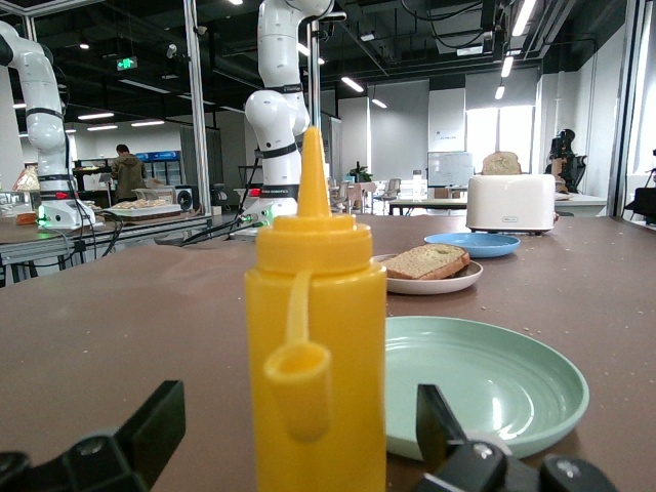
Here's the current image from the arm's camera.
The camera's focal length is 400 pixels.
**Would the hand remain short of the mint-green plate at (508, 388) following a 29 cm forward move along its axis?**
No.

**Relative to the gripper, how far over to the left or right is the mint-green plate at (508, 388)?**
Should be 14.6 cm right.

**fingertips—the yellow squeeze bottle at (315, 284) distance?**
Looks like 7.4 cm.

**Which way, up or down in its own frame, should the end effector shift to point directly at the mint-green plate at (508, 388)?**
The gripper should go down.

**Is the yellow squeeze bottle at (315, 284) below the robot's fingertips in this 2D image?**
No.

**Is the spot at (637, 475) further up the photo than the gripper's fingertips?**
No.

